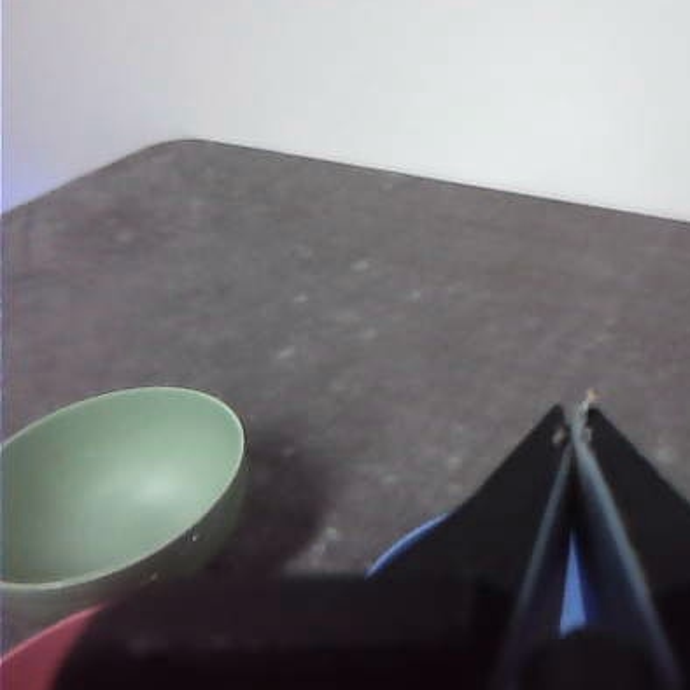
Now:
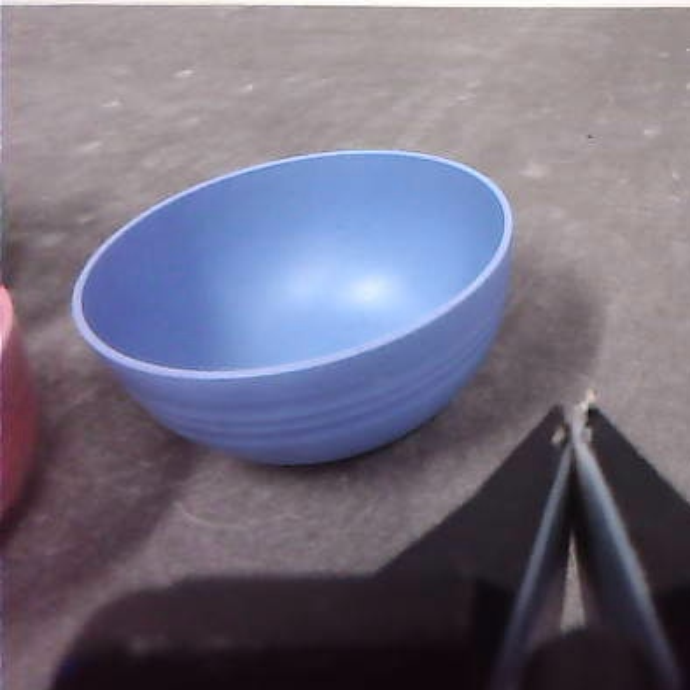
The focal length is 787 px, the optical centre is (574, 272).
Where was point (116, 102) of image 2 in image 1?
[304, 297]
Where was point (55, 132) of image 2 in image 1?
[255, 329]
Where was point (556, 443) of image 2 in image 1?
on the gripper
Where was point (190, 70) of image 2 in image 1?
[364, 263]
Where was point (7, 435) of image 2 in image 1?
out of view
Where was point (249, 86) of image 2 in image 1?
[416, 294]
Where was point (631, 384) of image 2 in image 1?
out of view
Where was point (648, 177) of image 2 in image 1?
out of view
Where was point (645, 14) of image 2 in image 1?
out of view
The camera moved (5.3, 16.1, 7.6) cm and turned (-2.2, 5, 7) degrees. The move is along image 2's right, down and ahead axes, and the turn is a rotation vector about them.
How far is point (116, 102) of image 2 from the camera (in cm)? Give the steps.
Same point in image 1: (304, 297)
Lens distortion: small
Without the rotation = (304, 297) rotated by (2.2, -5, -7) degrees = (229, 305)
Disparity in y = 305 − 102 = 203 px
Pixels from centre = 305 − 272 = 33 px
Depth = (focal length × move down − pixels from centre × move ahead) / disparity = (787 × 16.1 − 33 × 7.6) / 203 = (12670.7 − 250.8) / 203 = 12419.9 / 203 = 61.2 cm
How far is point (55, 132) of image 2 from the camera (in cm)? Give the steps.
Same point in image 1: (255, 329)
Lens distortion: small
Without the rotation = (255, 329) rotated by (2.2, -5, -7) degrees = (181, 345)
Disparity in y = 345 − 132 = 213 px
Pixels from centre = 345 − 272 = 73 px
Depth = (focal length × move down − pixels from centre × move ahead) / disparity = (787 × 16.1 − 73 × 7.6) / 213 = (12670.7 − 554.8) / 213 = 12115.9 / 213 = 56.9 cm
